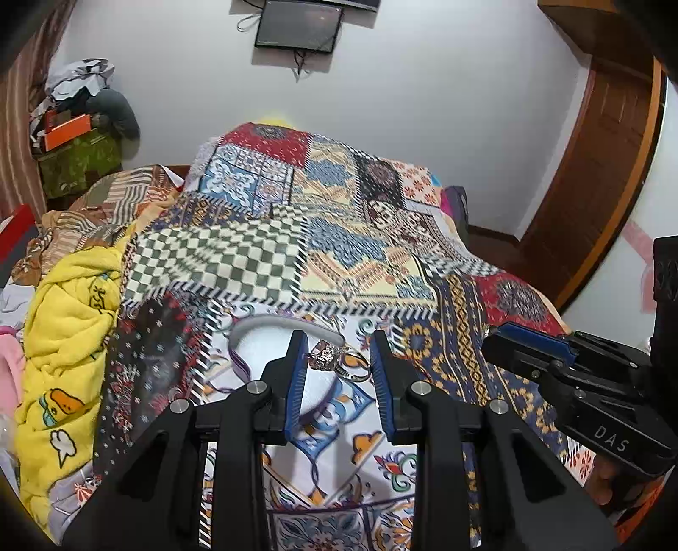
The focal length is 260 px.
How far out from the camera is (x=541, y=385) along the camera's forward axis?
8.9 cm

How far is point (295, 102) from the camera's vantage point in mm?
1163

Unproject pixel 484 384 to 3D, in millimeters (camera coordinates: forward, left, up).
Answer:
(261, -176, -136)

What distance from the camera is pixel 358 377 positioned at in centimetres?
23.4

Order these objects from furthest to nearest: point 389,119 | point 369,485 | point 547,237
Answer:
point 547,237 → point 389,119 → point 369,485

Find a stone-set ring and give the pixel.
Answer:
(334,360)

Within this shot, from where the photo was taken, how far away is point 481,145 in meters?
1.408

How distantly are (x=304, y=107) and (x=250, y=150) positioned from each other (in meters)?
0.845

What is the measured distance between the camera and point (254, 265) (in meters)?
0.285

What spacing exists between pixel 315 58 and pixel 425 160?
35.81 inches

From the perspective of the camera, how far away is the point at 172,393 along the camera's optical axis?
0.183 meters

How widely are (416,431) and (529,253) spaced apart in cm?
232.9

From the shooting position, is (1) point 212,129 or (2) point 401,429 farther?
(1) point 212,129

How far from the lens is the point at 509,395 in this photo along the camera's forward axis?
23.5 cm

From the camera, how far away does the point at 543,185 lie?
1615mm

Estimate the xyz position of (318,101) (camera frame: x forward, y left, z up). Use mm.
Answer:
(1175, 118, 921)

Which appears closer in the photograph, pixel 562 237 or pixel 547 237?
pixel 562 237

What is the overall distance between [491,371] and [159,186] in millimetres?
1041
